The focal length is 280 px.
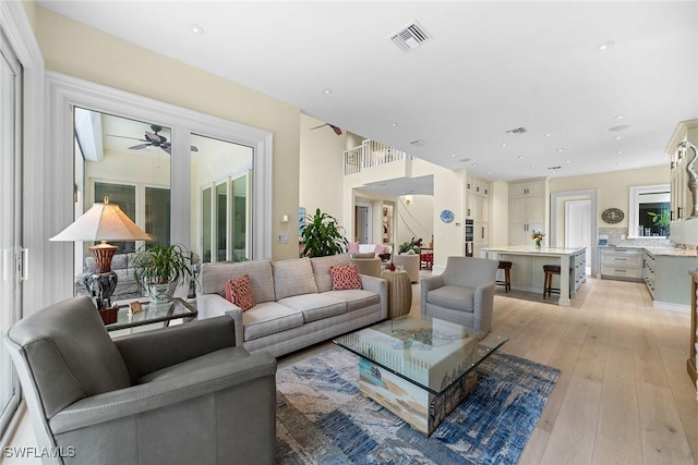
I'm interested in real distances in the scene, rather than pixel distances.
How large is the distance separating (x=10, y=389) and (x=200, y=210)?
2.00m

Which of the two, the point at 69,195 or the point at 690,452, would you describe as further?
the point at 69,195

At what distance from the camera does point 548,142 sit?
4.96 meters

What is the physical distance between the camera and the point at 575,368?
2.54m

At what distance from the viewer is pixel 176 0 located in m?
2.11

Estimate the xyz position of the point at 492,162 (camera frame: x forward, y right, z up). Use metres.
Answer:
(6.44, 3.25, 1.58)

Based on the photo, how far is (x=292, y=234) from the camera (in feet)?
13.2

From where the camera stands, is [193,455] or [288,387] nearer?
[193,455]

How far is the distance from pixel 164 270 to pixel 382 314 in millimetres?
2399

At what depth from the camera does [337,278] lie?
11.8 feet

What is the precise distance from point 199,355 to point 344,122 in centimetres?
361

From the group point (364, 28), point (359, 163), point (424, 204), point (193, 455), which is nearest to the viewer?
point (193, 455)

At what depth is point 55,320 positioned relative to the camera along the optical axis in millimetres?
1159

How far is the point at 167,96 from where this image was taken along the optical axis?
2.92 m

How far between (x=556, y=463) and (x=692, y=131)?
518 centimetres

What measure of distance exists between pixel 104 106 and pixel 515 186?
927 centimetres

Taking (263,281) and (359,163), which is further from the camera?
(359,163)

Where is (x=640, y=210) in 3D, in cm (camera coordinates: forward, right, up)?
(694, 711, 53)

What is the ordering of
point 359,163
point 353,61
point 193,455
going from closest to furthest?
point 193,455 → point 353,61 → point 359,163

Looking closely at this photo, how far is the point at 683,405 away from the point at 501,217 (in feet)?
23.6

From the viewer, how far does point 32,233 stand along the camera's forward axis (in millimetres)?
2141

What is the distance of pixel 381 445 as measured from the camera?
163 centimetres

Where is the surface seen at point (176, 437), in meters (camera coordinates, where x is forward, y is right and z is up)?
(1.15, -0.70, -0.83)
